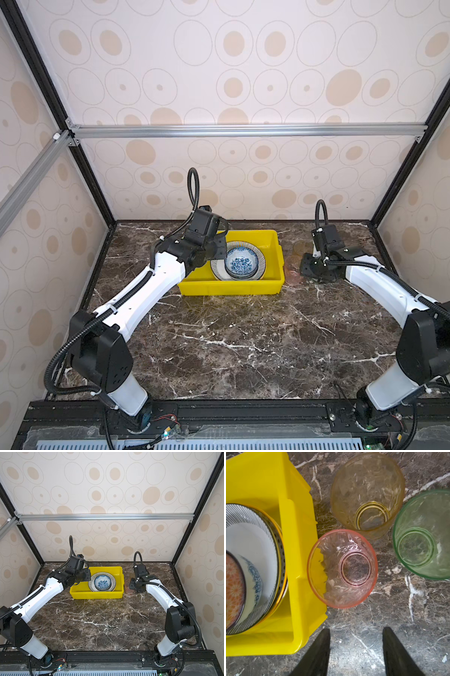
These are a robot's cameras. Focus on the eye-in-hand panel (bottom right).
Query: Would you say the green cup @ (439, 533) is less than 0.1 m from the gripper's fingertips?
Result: nope
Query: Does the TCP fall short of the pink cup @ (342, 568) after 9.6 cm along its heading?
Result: yep
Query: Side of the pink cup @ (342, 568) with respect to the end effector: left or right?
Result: left
